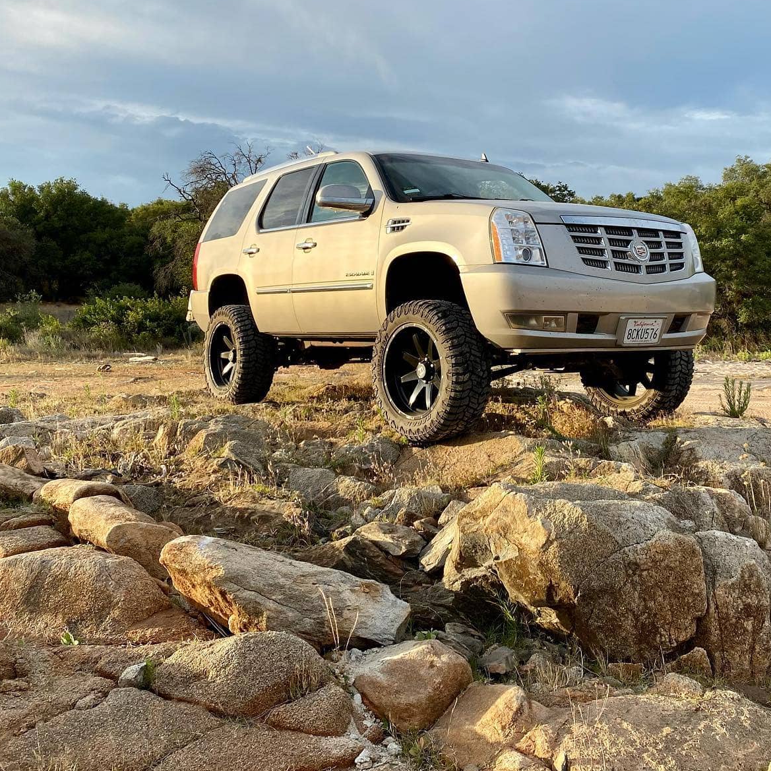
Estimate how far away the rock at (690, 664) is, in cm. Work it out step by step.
Opposite edges: (668, 664), (712, 667)
Real span ≈ 20.0 cm
Span in the image = √((712 - 668)² + (667 - 664)²) = 44 px
Focal length ≈ 850 px
Distance = focal length · real span / span in the image = 850 · 20.0 / 44 = 386.4 cm
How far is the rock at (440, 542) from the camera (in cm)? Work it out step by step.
Opposite edges: (453, 517), (430, 573)
Real span ≈ 32.3 cm
Span in the image = √((453 - 430)² + (573 - 517)²) = 61 px
Distance = focal length · real span / span in the image = 850 · 32.3 / 61 = 450.1 cm
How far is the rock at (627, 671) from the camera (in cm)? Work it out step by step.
Opposite edges: (606, 671), (643, 673)
Real span ≈ 16.1 cm
Span in the image = √((643 - 606)² + (673 - 671)²) = 37 px
Distance = focal length · real span / span in the image = 850 · 16.1 / 37 = 369.9 cm
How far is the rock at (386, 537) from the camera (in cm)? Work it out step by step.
Opposite edges: (355, 530), (423, 546)
Real span ≈ 38.8 cm
Span in the image = √((423 - 355)² + (546 - 530)²) = 70 px
Distance = focal length · real span / span in the image = 850 · 38.8 / 70 = 471.1 cm
